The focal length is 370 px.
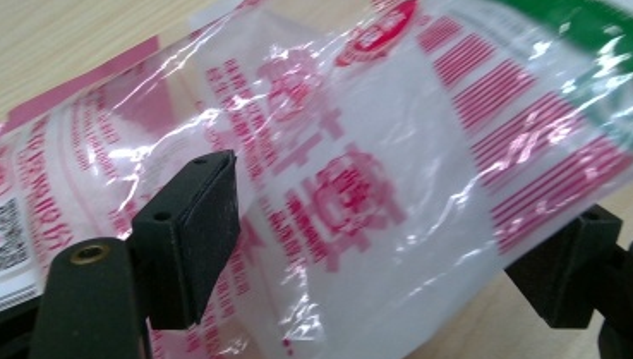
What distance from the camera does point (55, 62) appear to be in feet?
0.681

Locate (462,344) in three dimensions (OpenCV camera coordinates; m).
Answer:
(0.045, 0.050, 0.112)

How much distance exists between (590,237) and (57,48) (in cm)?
26.0

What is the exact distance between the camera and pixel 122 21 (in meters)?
0.221

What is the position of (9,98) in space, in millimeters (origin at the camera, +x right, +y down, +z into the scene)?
(-156, -41, 196)

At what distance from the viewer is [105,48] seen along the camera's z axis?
0.208 metres

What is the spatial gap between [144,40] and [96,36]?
3.1cm

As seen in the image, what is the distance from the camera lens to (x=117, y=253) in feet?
0.219

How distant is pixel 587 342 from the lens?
10.7 cm

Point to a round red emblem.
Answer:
(374,36)

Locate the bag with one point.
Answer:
(374,143)

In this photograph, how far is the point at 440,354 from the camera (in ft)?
0.364

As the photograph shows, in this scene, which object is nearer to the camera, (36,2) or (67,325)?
(67,325)

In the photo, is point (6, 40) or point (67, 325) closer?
point (67, 325)

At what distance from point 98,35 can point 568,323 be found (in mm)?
252

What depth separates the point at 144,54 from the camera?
19.9 cm

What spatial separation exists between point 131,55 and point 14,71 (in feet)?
0.216

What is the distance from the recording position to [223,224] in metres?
0.088
